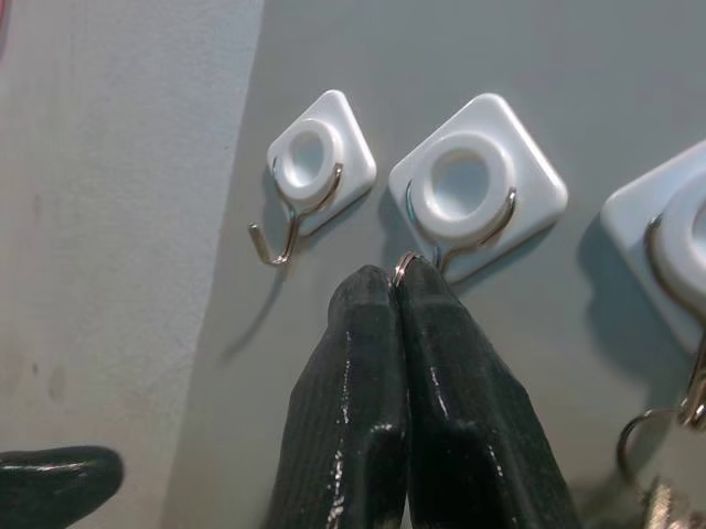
[request] So how far away from us is the surface at (641, 168) in this picture in mm?
[reply] 102 mm.
[request] closest to cam between the surface at (351, 261) and the surface at (419, 170)?
[reply] The surface at (419, 170).
[request] Pick the farther one: the surface at (457, 73) or the surface at (436, 430).
[reply] The surface at (457, 73).
[request] Which object has the greater depth, the surface at (399, 27) or the surface at (159, 18)?
[reply] The surface at (159, 18).
